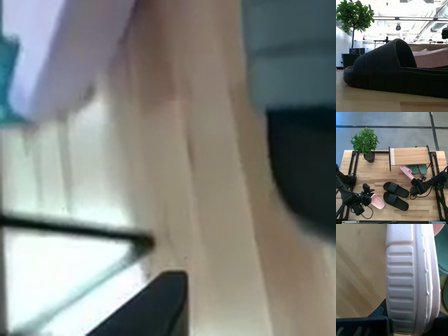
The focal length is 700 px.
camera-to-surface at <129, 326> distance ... 0.084 m.
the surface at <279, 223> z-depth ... 0.375 m.
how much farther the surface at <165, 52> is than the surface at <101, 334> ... 0.404 m.
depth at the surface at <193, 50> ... 0.461 m.
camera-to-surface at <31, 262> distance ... 0.588 m.
